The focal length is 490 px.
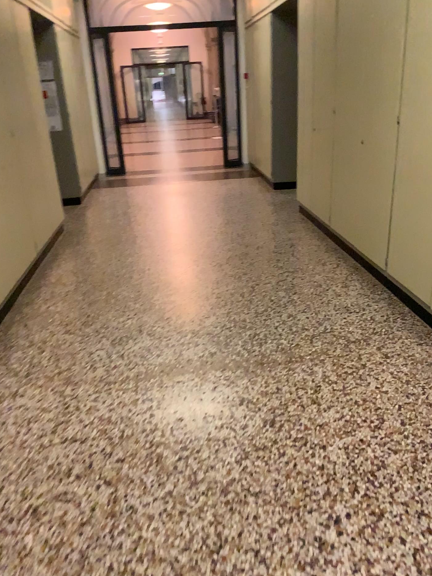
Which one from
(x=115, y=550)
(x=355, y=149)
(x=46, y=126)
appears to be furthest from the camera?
(x=46, y=126)

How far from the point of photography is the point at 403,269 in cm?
315

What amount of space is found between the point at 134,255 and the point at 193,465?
2.73 metres

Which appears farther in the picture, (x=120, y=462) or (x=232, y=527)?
(x=120, y=462)

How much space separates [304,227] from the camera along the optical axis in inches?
193

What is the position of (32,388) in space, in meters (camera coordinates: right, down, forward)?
(-0.95, 0.53, 2.55)

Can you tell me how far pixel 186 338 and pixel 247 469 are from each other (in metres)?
1.17

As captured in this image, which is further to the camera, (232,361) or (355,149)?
(355,149)

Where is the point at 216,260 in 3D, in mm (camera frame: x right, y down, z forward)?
(8, -242, 4231)

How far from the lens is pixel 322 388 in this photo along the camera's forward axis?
7.99ft

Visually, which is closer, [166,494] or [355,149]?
[166,494]

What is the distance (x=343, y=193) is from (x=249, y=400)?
7.83ft

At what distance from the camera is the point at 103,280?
3.92 meters

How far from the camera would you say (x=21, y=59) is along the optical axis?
3.87 metres

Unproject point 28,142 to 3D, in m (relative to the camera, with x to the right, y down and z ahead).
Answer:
(-1.51, -1.17, 3.92)

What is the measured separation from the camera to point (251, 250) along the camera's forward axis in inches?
173

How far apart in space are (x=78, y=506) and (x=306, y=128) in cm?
394

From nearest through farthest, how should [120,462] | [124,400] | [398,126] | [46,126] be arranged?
[120,462] < [124,400] < [398,126] < [46,126]

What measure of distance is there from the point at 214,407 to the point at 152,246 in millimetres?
2562

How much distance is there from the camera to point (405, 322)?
9.83 feet

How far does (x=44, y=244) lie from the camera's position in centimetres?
433

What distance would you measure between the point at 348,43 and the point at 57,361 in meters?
3.15

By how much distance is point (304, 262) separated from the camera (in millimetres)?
4076
